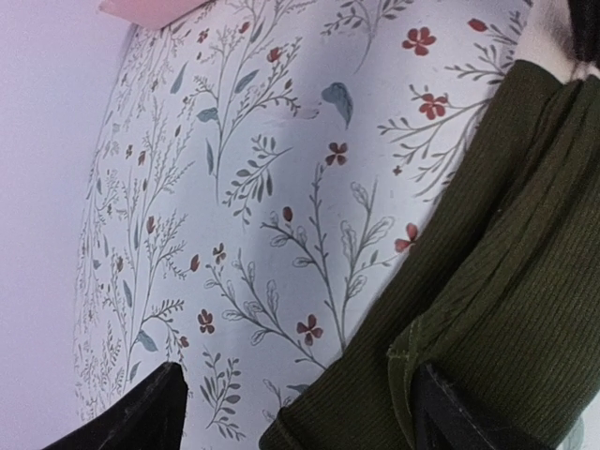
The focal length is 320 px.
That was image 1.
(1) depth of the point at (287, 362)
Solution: Estimated at 14.9 cm.
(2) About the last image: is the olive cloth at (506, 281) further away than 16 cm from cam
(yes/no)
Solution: no
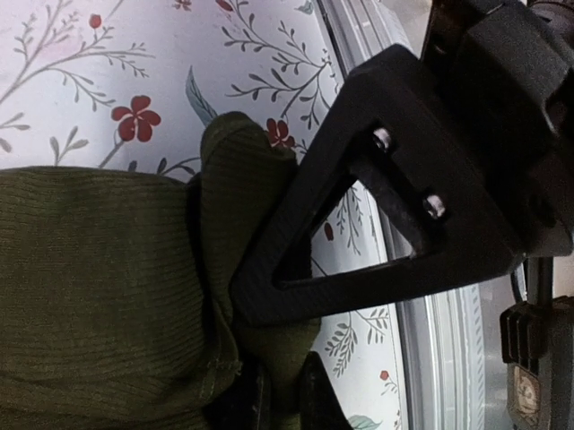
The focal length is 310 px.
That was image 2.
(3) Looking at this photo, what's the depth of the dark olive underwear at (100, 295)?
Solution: It's about 6.1 cm away.
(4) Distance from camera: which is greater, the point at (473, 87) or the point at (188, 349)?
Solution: The point at (188, 349) is farther.
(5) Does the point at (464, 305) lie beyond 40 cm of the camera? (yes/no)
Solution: no
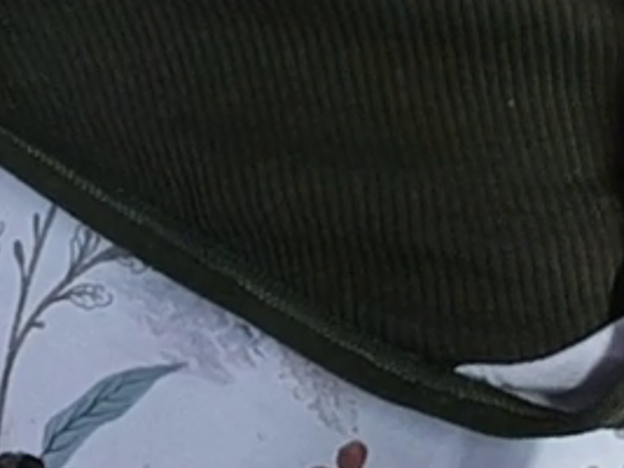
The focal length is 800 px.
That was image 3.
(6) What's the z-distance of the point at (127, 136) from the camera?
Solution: It's about 12.7 cm away.
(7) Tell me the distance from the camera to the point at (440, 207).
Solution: The camera is 12.5 cm from the point at (440, 207).
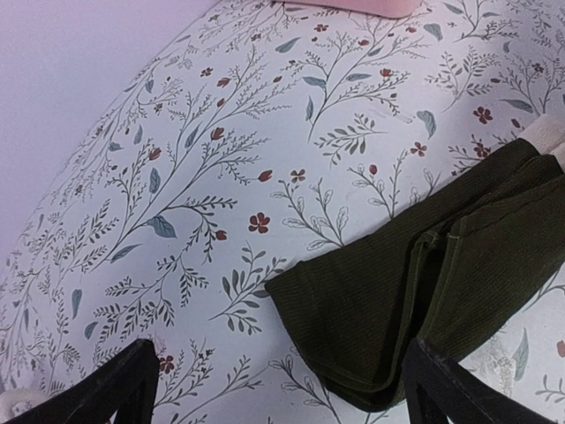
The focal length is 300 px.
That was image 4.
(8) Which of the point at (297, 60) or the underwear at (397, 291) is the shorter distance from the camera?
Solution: The underwear at (397, 291) is closest.
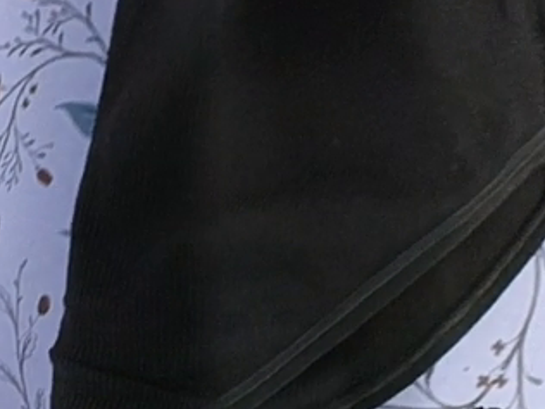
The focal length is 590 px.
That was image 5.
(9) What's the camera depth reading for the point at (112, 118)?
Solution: I'd estimate 19.5 cm.
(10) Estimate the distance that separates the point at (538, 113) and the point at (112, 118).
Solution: About 13.6 cm apart.
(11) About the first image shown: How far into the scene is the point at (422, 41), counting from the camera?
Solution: I'd estimate 12.5 cm.
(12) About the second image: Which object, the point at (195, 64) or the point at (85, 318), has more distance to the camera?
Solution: The point at (195, 64), I'd say.
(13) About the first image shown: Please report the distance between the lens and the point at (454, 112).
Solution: About 11.5 cm from the camera.
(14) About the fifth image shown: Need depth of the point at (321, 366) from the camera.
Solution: Approximately 17.3 cm.
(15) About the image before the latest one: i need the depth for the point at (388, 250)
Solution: The depth is 17.3 cm.
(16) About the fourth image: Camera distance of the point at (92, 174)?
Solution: Looks like 31.9 cm.
